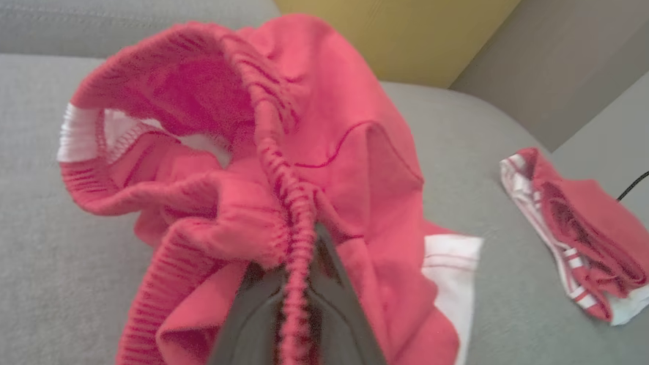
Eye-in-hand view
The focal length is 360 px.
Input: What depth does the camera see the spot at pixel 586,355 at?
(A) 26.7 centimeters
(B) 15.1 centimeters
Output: A
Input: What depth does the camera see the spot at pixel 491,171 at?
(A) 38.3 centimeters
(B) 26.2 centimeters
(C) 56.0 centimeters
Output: A
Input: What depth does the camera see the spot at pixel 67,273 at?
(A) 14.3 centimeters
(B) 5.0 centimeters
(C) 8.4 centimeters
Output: A
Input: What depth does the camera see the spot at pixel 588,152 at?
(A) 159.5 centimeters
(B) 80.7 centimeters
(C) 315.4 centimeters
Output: B
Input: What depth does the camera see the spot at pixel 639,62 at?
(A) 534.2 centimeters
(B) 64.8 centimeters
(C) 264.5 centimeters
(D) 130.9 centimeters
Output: B
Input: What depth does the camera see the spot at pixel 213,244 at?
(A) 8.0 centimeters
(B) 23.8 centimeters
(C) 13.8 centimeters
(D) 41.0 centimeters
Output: A
